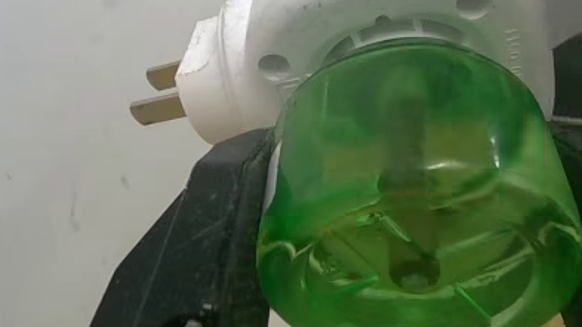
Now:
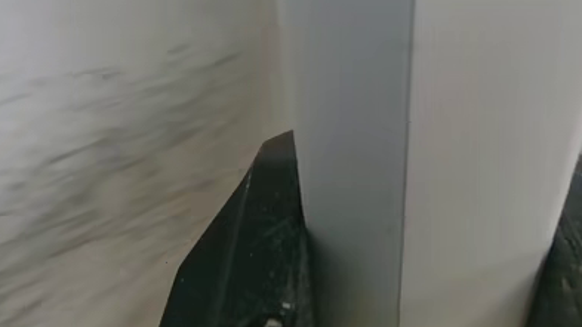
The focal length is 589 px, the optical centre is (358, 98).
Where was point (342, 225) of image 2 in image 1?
moved
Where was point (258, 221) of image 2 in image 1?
on the gripper
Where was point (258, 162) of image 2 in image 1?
on the gripper
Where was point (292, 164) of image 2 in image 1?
on the gripper
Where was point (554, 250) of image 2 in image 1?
on the gripper
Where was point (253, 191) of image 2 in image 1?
on the gripper
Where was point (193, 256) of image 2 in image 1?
on the gripper
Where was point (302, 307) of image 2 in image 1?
on the gripper
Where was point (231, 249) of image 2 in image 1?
on the gripper
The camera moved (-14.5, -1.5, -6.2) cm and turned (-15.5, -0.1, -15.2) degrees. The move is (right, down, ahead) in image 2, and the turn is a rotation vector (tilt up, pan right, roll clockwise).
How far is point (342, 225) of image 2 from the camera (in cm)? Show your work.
In image 1: it moved, so can't triangulate
Estimated depth ≈ 6.3 cm
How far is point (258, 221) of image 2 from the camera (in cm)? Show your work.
In image 1: it moves with the camera, so can't triangulate
Estimated depth ≈ 6.6 cm
